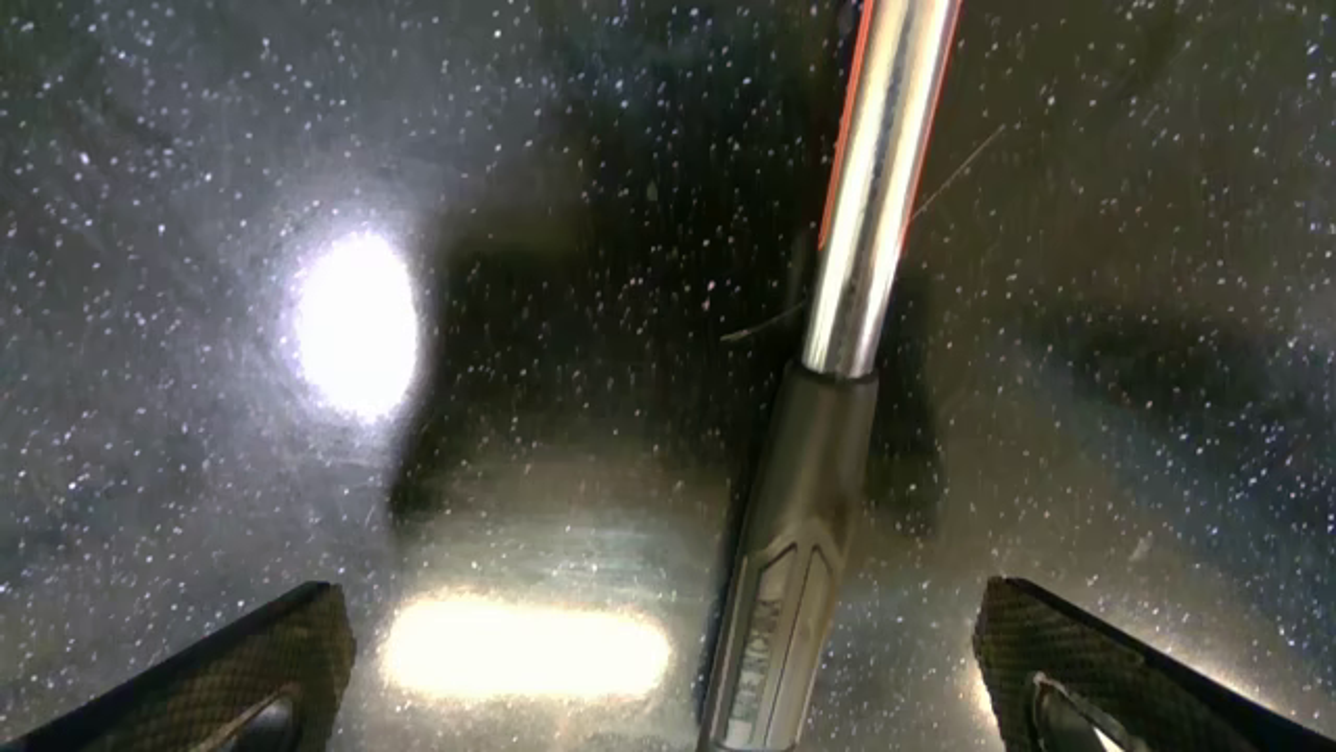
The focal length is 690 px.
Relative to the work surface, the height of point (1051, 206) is 0 mm.
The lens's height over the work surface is 98 mm.
